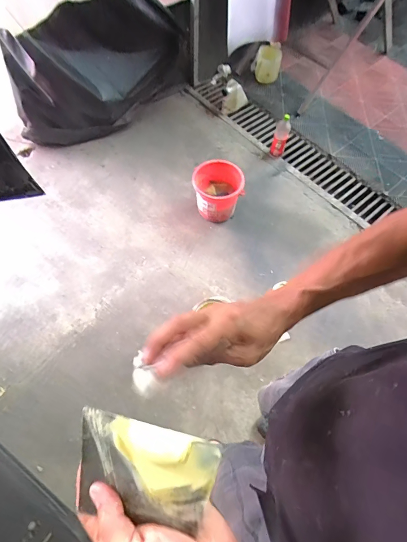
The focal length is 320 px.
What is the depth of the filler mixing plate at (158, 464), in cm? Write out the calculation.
Edges: (81, 455), (212, 488)
Real size ≈ 11.2 cm
Size in pixels = √((212 - 81)² + (488 - 455)²) = 135 px
Distance from the camera = focal length × real size / size in pixels = 320 × 11.2 / 135 = 26.5 cm
